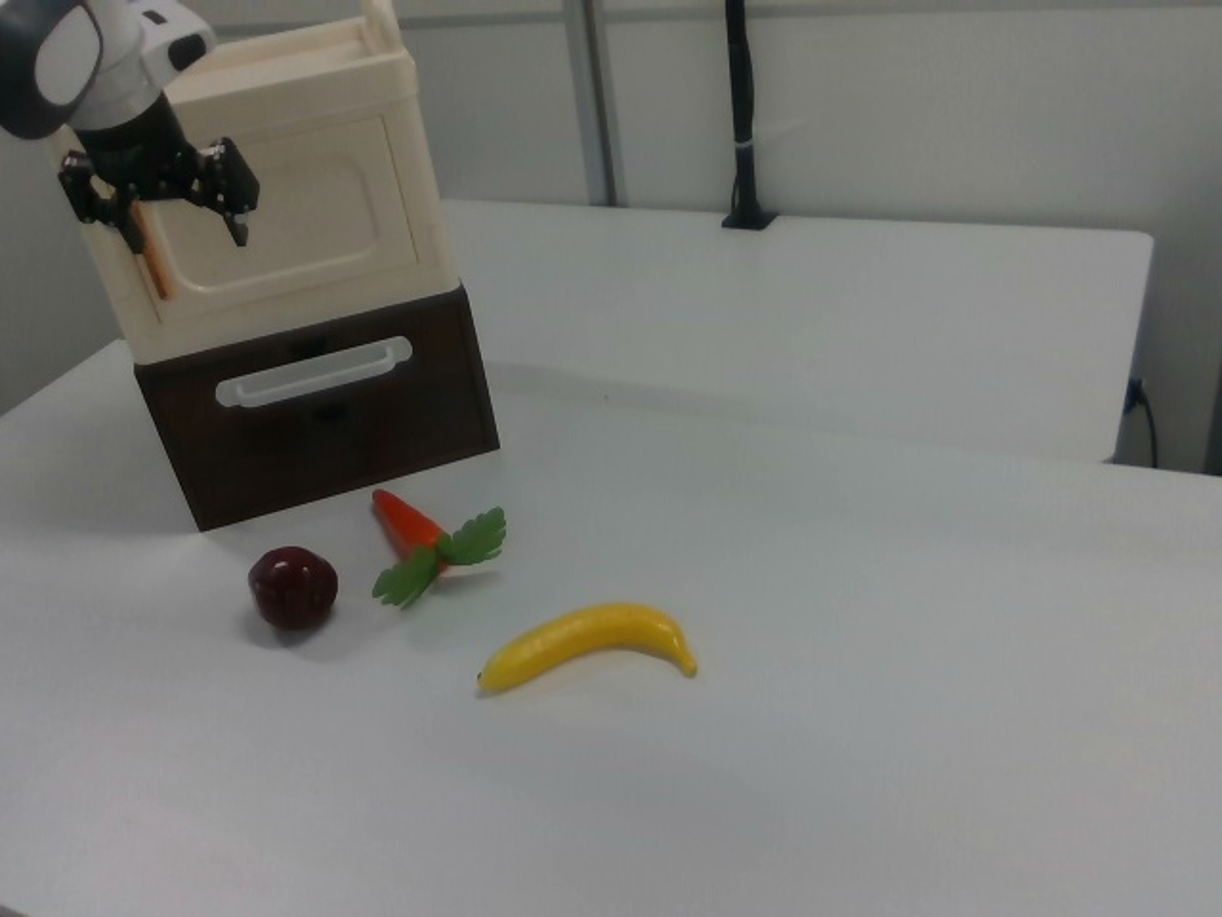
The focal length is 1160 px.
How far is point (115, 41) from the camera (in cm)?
82.9
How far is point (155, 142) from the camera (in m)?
0.91
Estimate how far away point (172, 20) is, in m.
0.89
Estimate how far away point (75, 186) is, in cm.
95.7
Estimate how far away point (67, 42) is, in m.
0.75
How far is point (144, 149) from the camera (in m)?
0.90
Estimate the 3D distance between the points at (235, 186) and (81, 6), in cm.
21.7
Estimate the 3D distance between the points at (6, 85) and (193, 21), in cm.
20.0
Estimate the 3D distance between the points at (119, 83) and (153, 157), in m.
0.08
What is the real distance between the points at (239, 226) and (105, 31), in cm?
22.1
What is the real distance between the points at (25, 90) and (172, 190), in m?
0.22
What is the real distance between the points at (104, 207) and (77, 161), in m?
0.05
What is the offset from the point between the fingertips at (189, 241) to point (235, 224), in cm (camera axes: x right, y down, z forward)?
4.9, -1.0, -2.5
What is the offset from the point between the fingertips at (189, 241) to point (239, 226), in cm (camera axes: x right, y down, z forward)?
5.2, -0.9, -2.3
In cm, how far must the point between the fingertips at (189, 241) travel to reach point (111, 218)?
6.9
